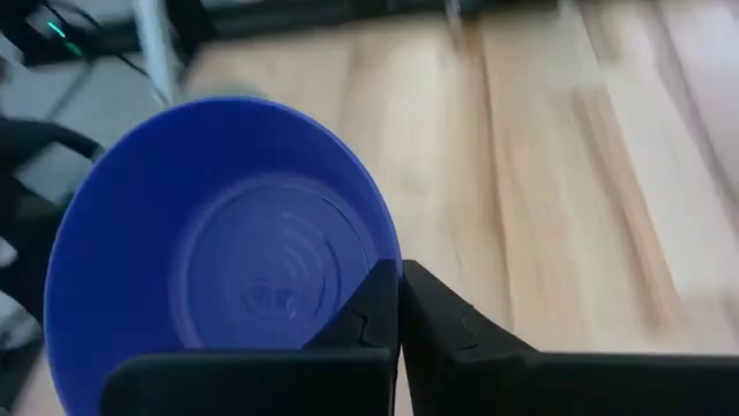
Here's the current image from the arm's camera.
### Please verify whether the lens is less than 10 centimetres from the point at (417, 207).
No.

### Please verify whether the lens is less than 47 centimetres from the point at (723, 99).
Yes.

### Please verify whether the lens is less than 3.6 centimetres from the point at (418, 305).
No.

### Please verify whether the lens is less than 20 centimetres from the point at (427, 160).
No.

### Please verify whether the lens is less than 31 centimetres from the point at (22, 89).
No.

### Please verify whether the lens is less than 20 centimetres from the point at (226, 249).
Yes.

